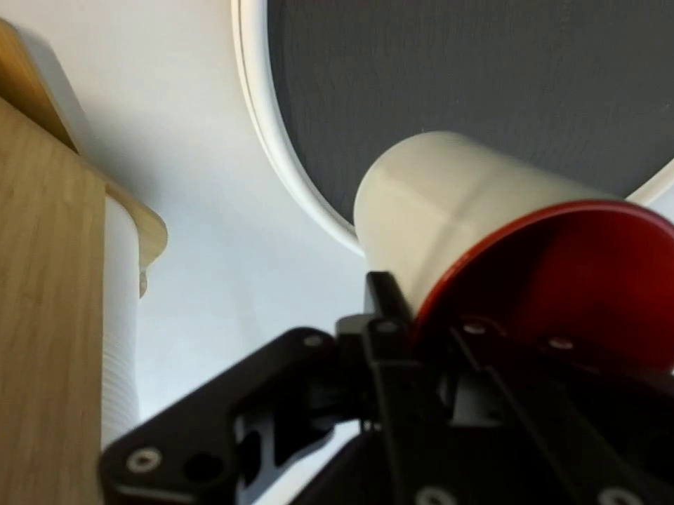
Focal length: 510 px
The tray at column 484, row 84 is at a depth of 15.0 inches.
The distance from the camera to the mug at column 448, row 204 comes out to 6.1 inches.
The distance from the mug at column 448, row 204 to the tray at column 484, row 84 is 10.2 inches.
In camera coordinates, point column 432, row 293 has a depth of 5.5 inches.
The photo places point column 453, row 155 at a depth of 7.2 inches.
